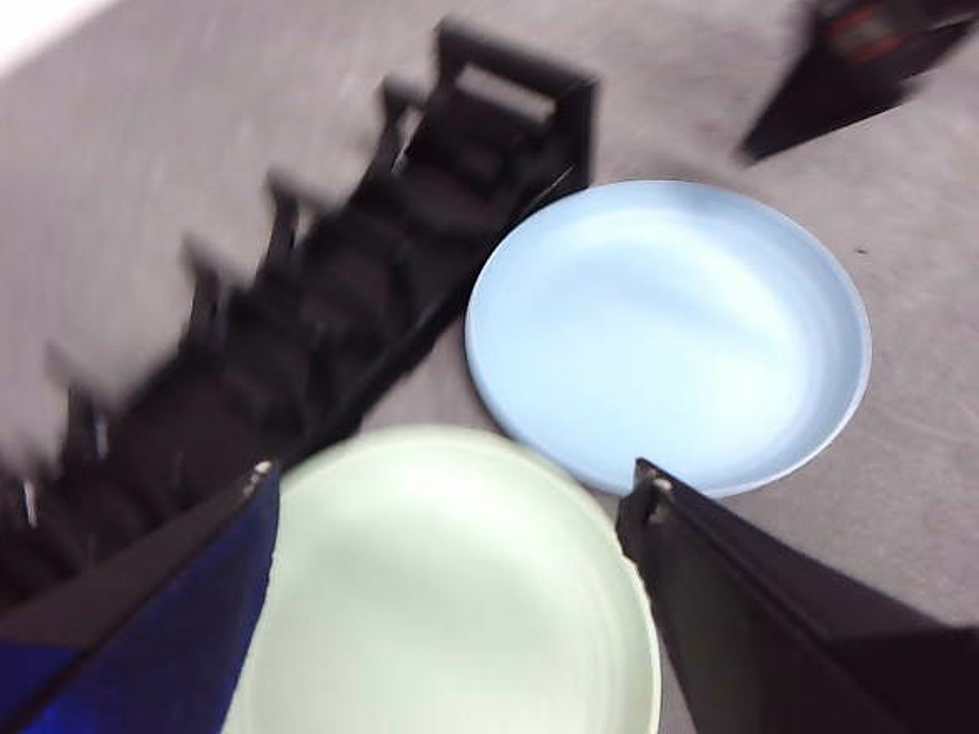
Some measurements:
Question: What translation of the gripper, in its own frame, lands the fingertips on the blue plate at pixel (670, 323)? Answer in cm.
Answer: right: 11.9 / down: 7.1 / forward: 28.2

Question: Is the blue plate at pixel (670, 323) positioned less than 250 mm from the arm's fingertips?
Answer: Nope.

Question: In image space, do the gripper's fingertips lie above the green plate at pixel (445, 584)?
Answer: Yep.

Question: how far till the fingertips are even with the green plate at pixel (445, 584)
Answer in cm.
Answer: 17.7

